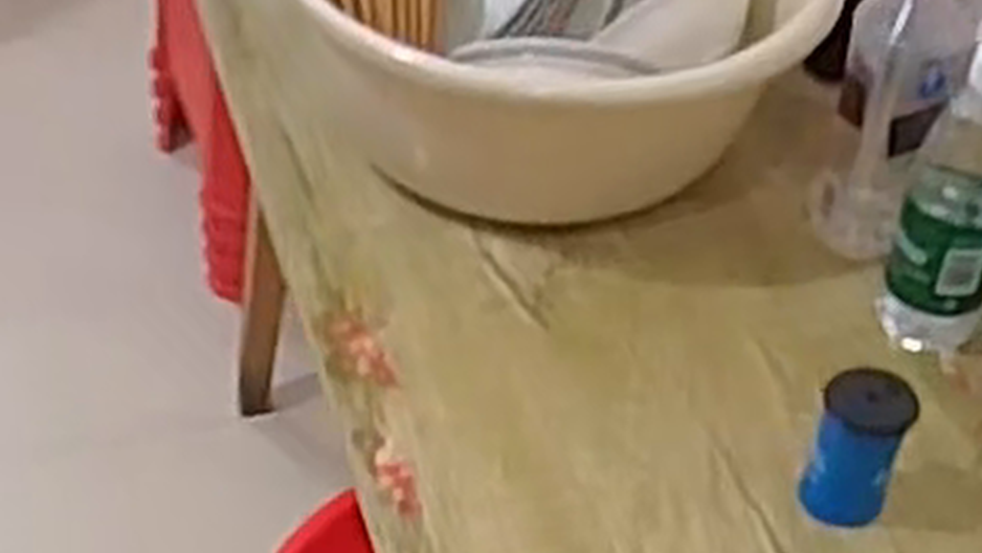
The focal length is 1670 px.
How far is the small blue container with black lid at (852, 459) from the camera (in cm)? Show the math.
Edges: (878, 368), (835, 529)
Physical size ≈ 8.8 cm
Size in the image = sqrt((878 - 835)^2 + (529 - 368)^2) = 167 px
Distance from the camera = focal length * physical size / size in the image = 1670 * 8.8 / 167 = 88.0 cm
